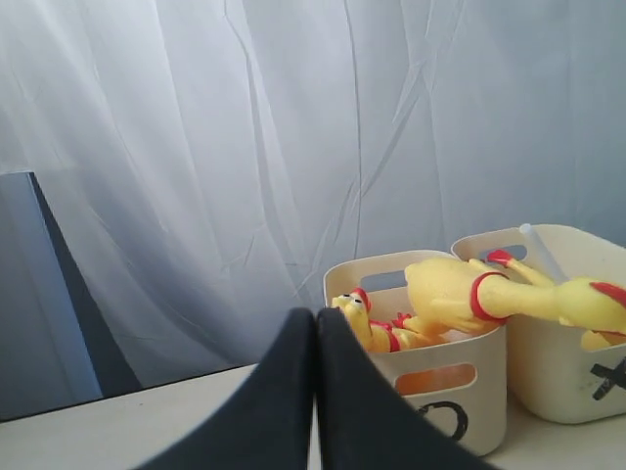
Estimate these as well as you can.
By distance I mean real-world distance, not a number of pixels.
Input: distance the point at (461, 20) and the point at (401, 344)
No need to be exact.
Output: 22 inches
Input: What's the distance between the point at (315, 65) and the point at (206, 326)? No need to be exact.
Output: 21 inches
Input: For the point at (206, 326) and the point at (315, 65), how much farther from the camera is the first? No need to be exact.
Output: 6 inches
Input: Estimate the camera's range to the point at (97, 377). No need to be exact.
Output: 40 inches
